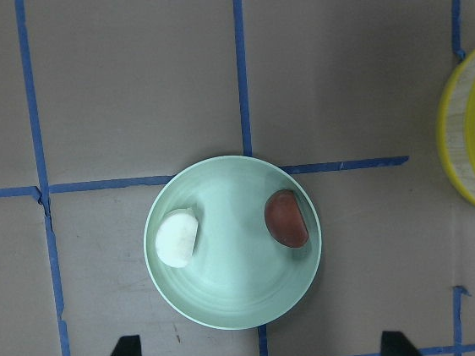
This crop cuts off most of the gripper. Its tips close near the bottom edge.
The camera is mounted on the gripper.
<question>How far are the pincers' tips from the pale green plate at pixel (241, 279), in cm? Format: JSON</question>
<answer>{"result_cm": 31.0}</answer>
